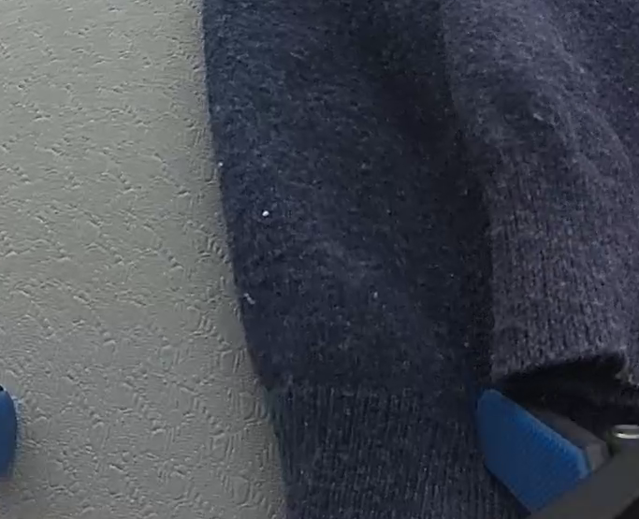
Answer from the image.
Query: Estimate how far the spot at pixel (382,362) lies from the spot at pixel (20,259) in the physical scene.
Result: about 90 millimetres
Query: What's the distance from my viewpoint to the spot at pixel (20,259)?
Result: about 159 millimetres
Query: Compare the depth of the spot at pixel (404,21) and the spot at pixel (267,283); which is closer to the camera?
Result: the spot at pixel (267,283)
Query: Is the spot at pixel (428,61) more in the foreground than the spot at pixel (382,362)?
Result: no
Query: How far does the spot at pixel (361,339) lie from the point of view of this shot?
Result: about 144 millimetres
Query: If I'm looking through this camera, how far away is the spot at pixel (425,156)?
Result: about 164 millimetres
